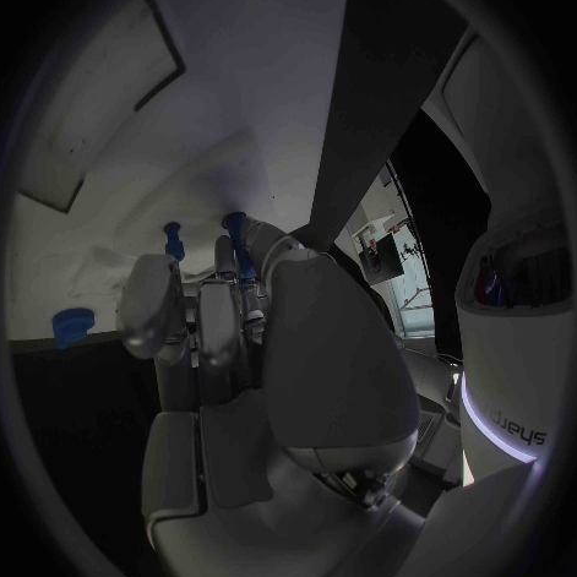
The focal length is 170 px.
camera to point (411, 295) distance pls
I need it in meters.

3.065 meters

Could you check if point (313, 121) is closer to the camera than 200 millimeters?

Yes

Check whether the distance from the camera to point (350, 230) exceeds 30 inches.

Yes

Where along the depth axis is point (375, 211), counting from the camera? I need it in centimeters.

135.3 centimeters

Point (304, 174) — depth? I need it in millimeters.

128 millimeters

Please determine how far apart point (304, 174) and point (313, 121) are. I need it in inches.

1.8 inches

